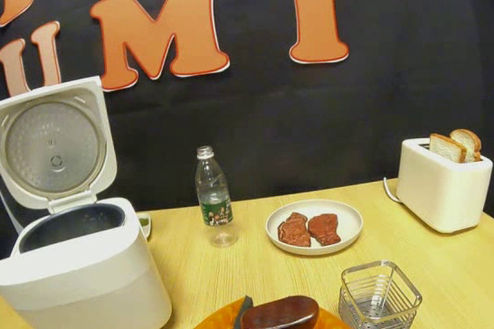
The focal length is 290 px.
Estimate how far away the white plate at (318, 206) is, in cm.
60.7
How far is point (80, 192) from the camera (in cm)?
47.3
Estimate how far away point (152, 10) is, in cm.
60.0
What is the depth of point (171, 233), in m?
0.649
